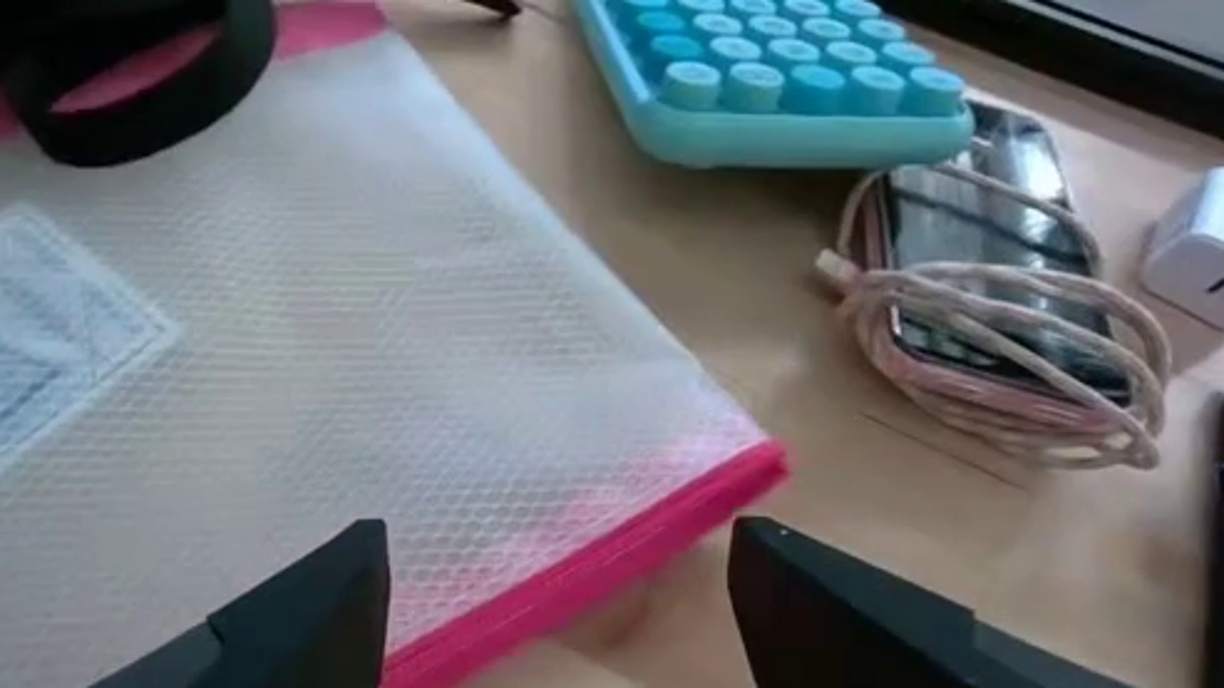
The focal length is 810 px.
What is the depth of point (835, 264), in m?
0.256
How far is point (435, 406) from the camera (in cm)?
21.2
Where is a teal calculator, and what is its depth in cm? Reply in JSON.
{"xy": [768, 60], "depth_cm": 25.5}
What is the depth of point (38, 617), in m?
0.176
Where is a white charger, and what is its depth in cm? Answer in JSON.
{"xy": [1217, 244], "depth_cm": 26.3}
